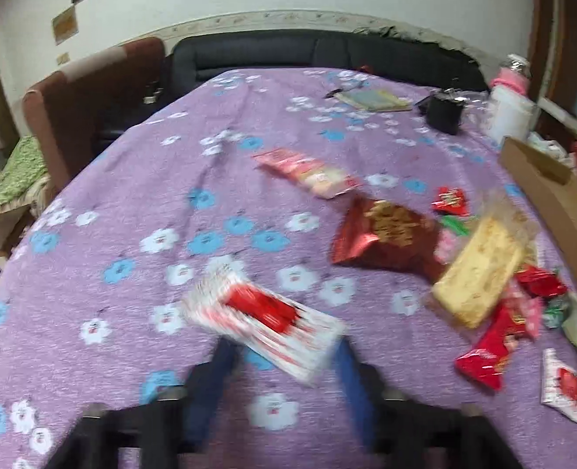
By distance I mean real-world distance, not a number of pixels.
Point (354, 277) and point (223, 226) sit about 0.091 meters from each other.
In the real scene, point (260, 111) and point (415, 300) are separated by 0.302 meters, point to point.
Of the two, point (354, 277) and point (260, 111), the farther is point (260, 111).
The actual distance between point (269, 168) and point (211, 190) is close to 0.054 meters.
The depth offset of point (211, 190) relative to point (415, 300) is 0.067 meters.
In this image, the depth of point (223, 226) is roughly 0.178 meters.
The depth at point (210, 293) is 0.140 meters.
